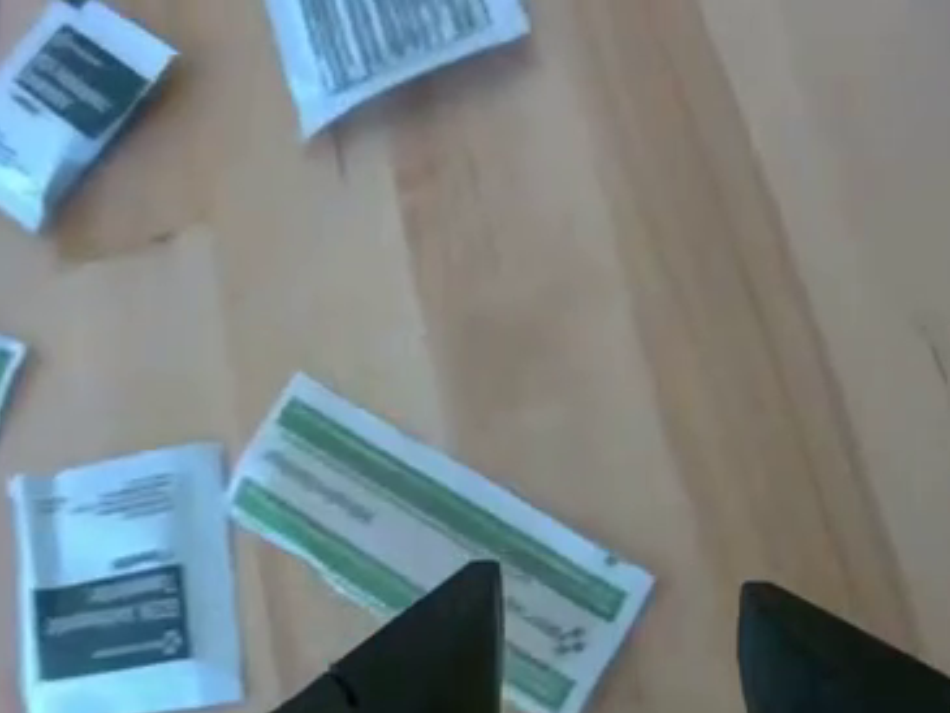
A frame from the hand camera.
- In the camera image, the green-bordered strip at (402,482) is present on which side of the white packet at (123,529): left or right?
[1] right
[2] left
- 1
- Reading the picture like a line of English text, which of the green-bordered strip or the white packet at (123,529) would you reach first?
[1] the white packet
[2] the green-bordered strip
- 1
